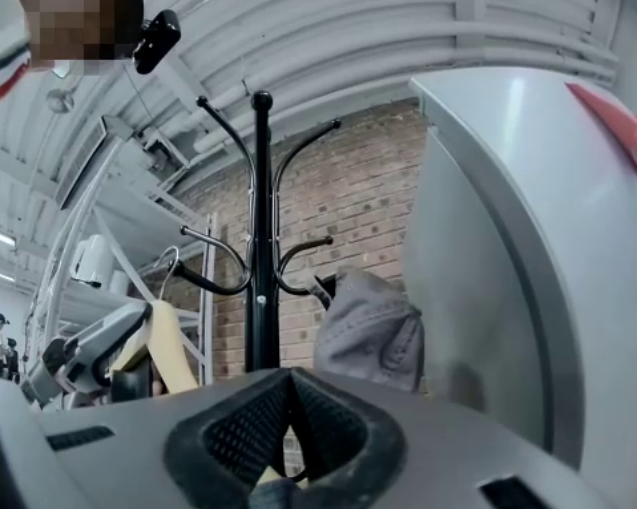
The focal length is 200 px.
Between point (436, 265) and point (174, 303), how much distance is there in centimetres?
126.1

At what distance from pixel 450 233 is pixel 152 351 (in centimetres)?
38.4

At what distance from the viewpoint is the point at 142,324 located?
5.80 inches

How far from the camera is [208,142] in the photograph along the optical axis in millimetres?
1088

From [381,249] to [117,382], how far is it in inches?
32.03

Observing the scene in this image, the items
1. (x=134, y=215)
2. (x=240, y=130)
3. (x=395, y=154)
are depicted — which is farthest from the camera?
(x=240, y=130)

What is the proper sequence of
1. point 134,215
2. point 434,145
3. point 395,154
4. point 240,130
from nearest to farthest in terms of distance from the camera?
point 434,145
point 134,215
point 395,154
point 240,130

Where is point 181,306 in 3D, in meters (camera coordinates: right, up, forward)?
(-0.776, -0.288, 0.960)

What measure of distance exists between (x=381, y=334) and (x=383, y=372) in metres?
0.041

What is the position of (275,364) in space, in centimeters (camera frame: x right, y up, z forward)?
(-5.9, -16.1, 26.3)

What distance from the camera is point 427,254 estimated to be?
373mm

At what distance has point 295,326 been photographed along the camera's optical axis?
758 mm

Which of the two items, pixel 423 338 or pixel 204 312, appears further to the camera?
pixel 204 312

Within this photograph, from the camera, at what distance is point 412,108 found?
3.468ft

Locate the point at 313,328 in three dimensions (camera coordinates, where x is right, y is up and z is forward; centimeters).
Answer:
(-1.6, -28.4, 73.6)

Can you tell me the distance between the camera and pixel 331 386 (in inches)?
3.23

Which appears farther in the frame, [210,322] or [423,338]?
[210,322]

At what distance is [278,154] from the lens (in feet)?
3.948

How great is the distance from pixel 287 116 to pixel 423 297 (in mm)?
1160

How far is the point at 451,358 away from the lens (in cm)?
31.5

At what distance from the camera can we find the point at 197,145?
3.581ft

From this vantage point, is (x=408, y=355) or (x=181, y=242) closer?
(x=408, y=355)

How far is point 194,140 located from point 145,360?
5.188 ft
